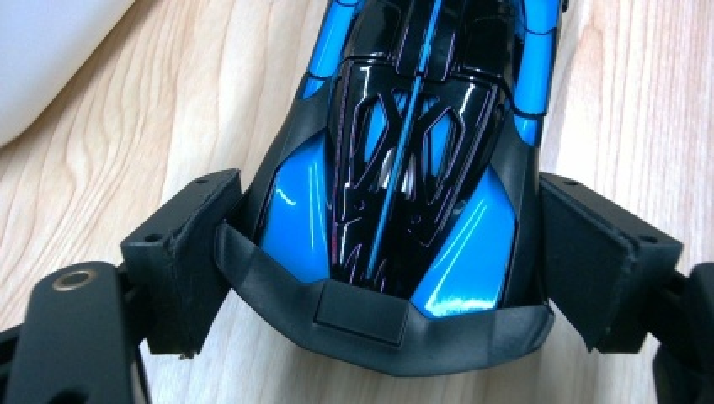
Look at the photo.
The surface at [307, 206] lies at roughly 83 mm from the camera.
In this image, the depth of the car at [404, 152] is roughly 82 mm.
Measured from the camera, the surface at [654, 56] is 117 mm away.
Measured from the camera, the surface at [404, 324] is 69 mm away.
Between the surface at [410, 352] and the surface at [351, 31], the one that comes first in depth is the surface at [410, 352].
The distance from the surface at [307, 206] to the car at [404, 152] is 25 mm.
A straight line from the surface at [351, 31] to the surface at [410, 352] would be 75 mm long.
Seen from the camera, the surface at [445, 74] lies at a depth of 83 mm.
